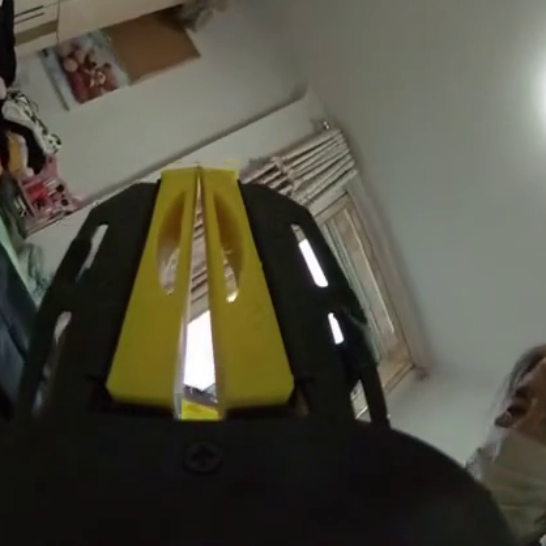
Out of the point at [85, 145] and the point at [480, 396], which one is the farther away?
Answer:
point at [480, 396]
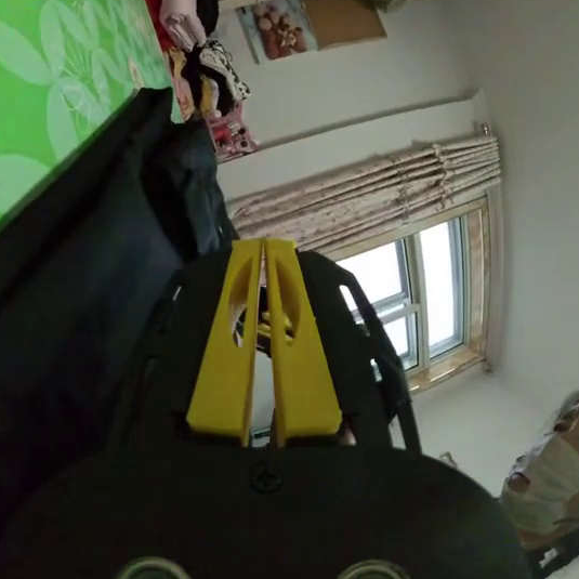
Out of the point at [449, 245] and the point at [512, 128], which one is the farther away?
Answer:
point at [449, 245]
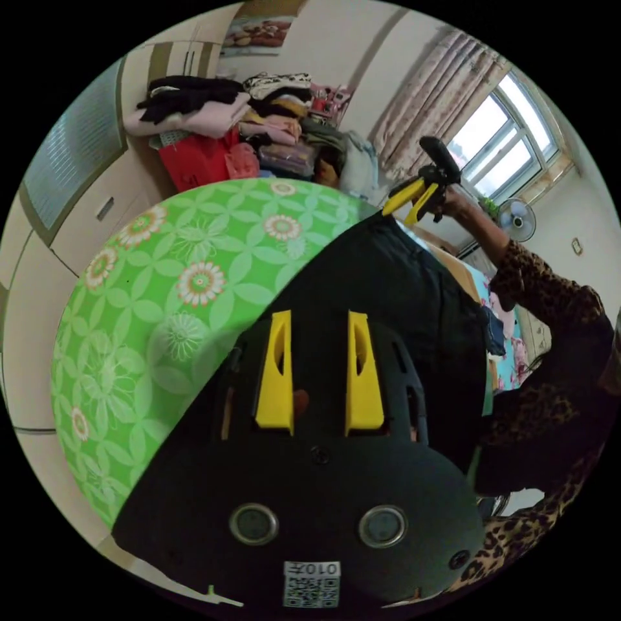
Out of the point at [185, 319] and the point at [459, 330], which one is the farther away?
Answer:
point at [459, 330]
